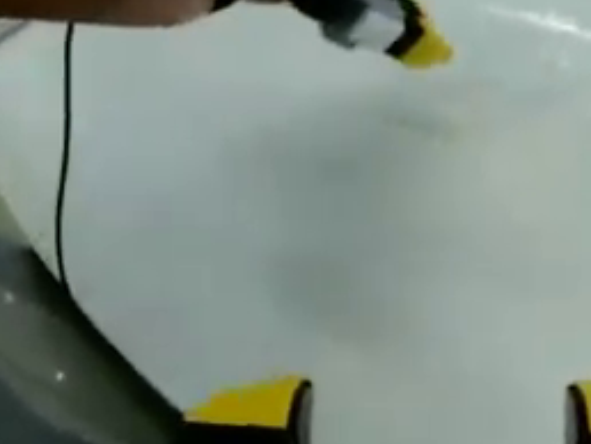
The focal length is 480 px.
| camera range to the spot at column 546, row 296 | 22 cm |
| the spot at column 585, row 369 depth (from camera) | 19 cm |
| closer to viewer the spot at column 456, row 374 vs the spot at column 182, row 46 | the spot at column 456, row 374 |
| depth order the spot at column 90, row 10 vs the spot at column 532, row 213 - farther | the spot at column 532, row 213 |
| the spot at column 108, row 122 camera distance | 42 cm |
